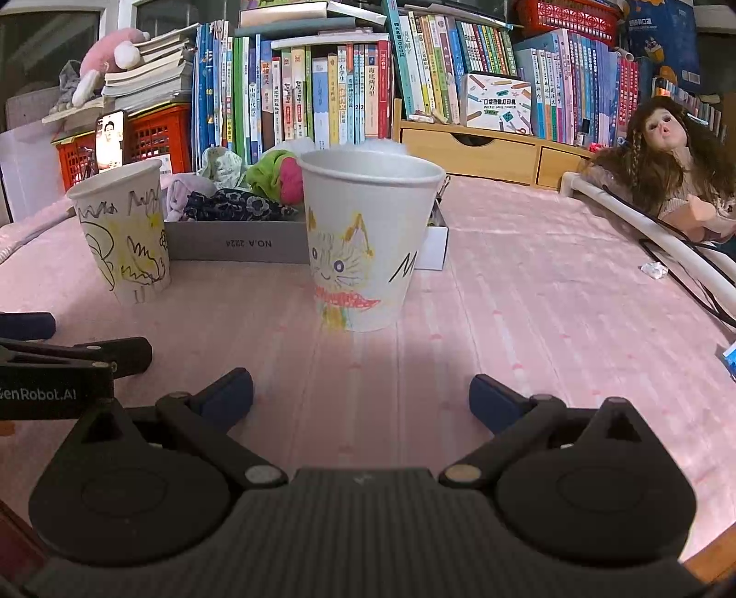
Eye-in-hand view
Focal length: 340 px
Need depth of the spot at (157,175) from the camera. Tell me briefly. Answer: About 192 millimetres from the camera.
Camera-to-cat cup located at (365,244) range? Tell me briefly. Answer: Approximately 163 millimetres.
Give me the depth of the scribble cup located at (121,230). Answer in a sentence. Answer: I'd say 177 millimetres.
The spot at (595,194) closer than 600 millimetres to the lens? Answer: yes
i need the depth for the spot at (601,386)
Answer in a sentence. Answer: The camera is 151 millimetres from the spot at (601,386).
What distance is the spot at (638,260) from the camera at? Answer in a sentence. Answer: I'd say 287 millimetres.
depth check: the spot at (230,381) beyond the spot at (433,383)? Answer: no
